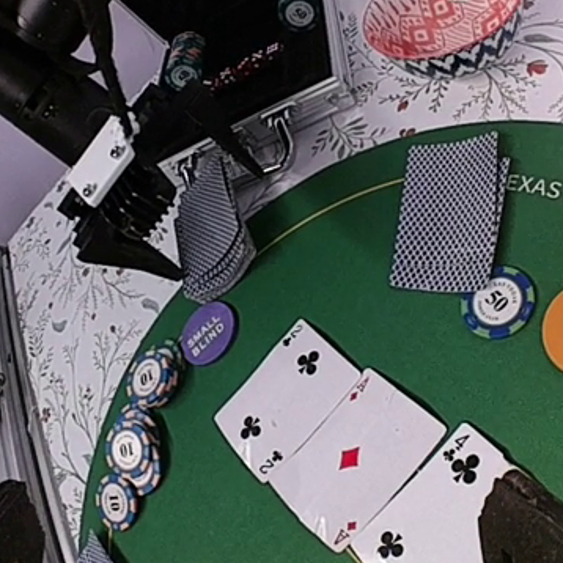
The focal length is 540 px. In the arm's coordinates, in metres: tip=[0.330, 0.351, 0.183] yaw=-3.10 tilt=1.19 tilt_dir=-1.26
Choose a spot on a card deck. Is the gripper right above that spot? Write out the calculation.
Card deck: pixel (302, 379)
Spot straight below the gripper: (469, 542)
Gap right in the image ≈ -0.080 m
Gap up in the image ≈ 0.106 m
Image right, in the arm's axes = (cos(yaw), sin(yaw)) = (cos(-3.10), sin(-3.10)) = (-0.999, -0.042)
Image up, in the arm's axes = (-sin(yaw), cos(yaw)) = (0.042, -0.999)
Move = gap right × image right + gap up × image up = -0.080 × (-0.999, -0.042) + 0.106 × (0.042, -0.999) = (0.084, -0.103) m
Goal = tip + move = (0.330, 0.351) + (0.084, -0.103) = (0.414, 0.248) m
Length of the move = √(0.084² + (-0.103)²) = 0.133 m
Lined up (within 0.02 m)? 0.133 ≥ 0.02, so no
